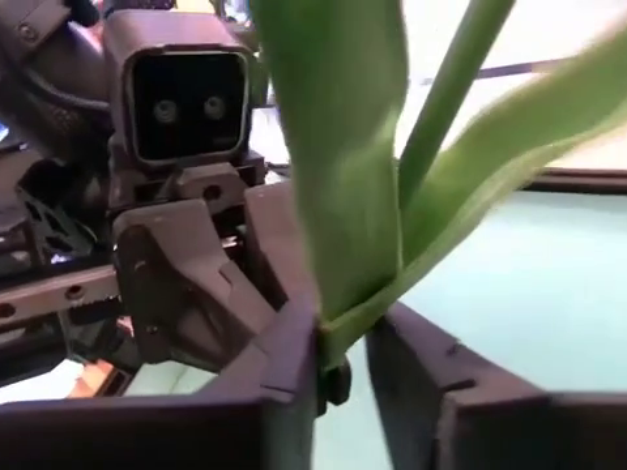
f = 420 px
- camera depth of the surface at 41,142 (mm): 185
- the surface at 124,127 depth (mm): 145
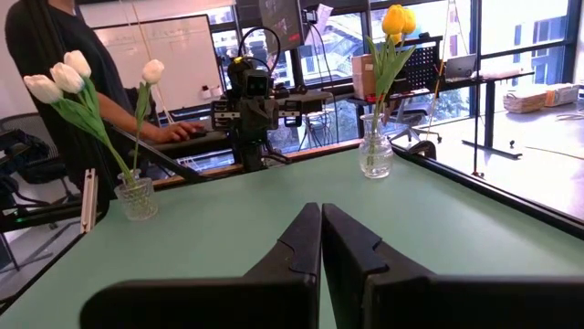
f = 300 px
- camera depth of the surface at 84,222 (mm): 619
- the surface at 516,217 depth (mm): 420
